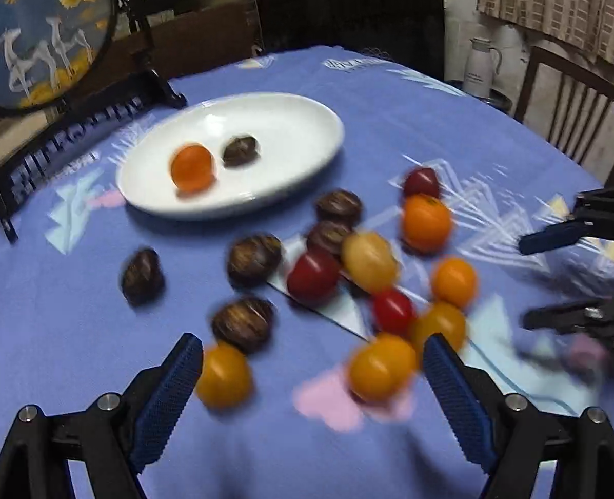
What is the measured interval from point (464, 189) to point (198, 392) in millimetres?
293

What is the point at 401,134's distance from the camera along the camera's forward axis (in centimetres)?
36.3

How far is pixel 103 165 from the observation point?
0.39 m

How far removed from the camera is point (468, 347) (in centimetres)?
17.9

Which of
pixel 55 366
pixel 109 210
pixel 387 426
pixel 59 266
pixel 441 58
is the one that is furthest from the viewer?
pixel 441 58

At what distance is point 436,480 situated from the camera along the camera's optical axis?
126 mm

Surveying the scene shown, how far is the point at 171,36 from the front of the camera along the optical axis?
0.93 metres

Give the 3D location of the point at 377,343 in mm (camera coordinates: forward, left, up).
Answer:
(162, -38, -50)

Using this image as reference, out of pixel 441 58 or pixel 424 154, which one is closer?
pixel 424 154

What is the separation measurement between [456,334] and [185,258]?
0.700 ft

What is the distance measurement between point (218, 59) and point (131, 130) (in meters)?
0.81

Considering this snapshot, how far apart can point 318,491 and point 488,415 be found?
4.57 inches

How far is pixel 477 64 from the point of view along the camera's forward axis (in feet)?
3.63

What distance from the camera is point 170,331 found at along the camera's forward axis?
207 millimetres

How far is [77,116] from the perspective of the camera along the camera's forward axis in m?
0.39

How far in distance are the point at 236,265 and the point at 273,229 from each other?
0.06 meters

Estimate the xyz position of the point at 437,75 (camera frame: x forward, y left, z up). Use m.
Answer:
(1.425, -0.708, 0.951)

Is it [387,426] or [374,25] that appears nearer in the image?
[387,426]

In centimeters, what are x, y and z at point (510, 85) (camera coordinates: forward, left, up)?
(112.9, -97.2, 79.3)

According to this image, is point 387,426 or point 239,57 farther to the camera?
point 239,57

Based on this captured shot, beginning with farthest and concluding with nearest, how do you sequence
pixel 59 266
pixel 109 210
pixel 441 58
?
pixel 441 58, pixel 109 210, pixel 59 266

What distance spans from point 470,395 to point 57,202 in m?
0.49

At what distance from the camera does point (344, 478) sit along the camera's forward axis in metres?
0.14
